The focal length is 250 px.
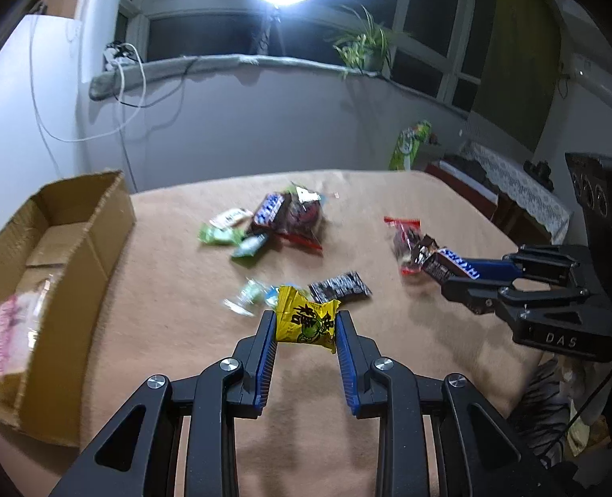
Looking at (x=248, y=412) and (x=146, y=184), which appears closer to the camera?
(x=248, y=412)

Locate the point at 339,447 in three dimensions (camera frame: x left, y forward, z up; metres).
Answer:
(-0.020, 0.112, -0.121)

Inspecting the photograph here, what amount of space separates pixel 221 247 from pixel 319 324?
150 millimetres

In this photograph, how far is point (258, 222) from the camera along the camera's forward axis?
0.237m

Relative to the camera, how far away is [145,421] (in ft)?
0.146

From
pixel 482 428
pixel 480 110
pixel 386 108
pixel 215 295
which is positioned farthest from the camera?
pixel 480 110

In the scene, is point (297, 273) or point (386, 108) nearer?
point (297, 273)

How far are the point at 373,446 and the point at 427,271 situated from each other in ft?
0.416

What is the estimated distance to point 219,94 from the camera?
549mm

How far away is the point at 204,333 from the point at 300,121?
2.330ft

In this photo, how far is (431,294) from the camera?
0.732 feet

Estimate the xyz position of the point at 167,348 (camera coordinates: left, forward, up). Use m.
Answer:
(0.099, 0.144, -0.070)

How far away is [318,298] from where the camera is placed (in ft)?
0.654

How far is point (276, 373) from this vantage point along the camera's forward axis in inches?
5.81

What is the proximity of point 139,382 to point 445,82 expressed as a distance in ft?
8.133

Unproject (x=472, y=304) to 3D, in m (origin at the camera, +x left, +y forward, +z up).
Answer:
(-0.114, 0.138, -0.037)

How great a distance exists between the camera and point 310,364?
0.156 m

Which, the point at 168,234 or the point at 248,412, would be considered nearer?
the point at 248,412

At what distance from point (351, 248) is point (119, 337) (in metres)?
0.235

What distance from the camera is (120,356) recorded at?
12.7 cm

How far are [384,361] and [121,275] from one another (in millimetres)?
222

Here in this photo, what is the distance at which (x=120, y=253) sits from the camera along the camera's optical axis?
195 millimetres

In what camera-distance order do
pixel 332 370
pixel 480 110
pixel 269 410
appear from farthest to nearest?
pixel 480 110
pixel 332 370
pixel 269 410
